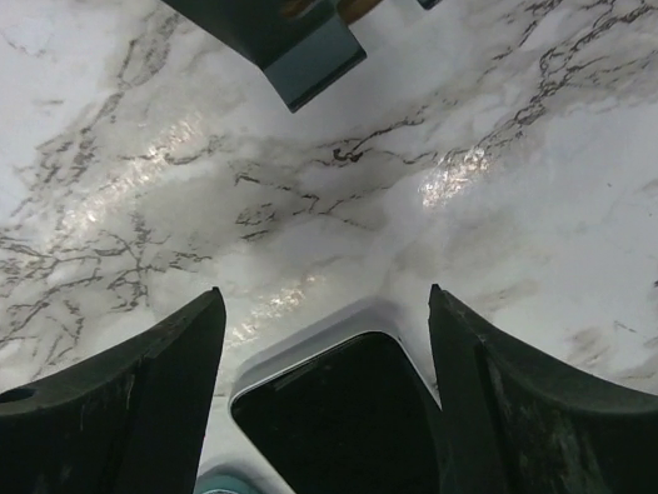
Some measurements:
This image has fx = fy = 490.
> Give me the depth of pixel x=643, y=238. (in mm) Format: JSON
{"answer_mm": 171}
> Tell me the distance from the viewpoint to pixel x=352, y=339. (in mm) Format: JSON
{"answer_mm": 177}
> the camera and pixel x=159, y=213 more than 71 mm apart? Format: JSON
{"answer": true}
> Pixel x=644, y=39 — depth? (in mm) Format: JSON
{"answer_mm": 147}
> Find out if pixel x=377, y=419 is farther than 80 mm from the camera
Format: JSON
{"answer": true}
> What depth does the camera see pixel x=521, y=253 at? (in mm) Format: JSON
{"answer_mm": 173}
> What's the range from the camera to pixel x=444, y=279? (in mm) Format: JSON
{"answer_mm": 176}
